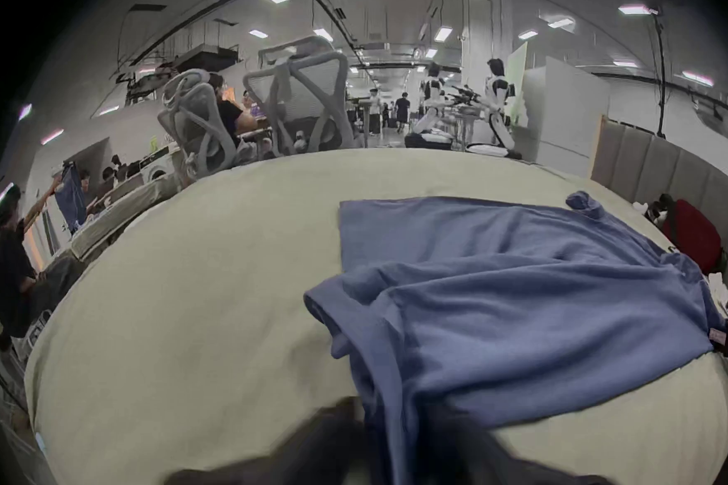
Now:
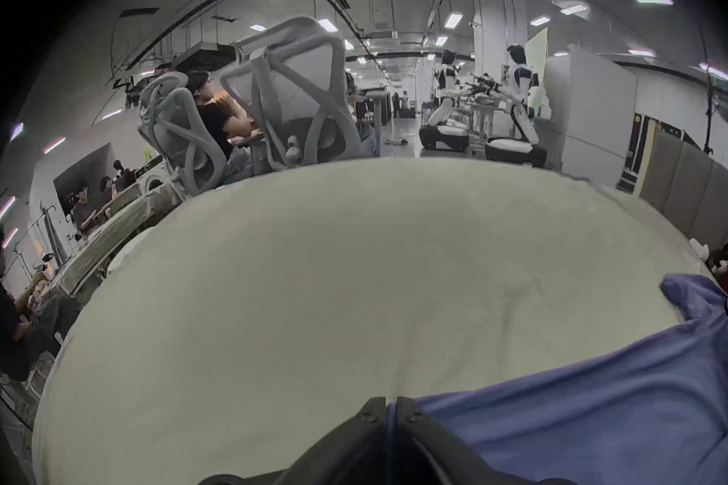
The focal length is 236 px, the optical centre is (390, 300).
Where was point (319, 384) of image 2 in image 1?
[337, 210]
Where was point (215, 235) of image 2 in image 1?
[249, 183]
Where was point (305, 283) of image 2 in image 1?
[326, 189]
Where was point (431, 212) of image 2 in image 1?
[402, 168]
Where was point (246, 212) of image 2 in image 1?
[271, 173]
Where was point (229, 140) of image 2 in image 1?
[237, 134]
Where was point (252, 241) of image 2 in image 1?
[283, 181]
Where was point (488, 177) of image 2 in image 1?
[449, 157]
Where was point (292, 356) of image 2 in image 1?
[321, 205]
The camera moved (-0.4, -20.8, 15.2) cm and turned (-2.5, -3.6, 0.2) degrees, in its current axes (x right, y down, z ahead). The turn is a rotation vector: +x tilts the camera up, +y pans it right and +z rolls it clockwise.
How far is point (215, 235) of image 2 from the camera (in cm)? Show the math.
Same point in image 1: (249, 183)
Lens distortion: too large to triangulate
Estimated depth ≈ 37.0 cm
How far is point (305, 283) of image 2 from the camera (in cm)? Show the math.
Same point in image 1: (326, 189)
Lens distortion: too large to triangulate
Estimated depth ≈ 24.6 cm
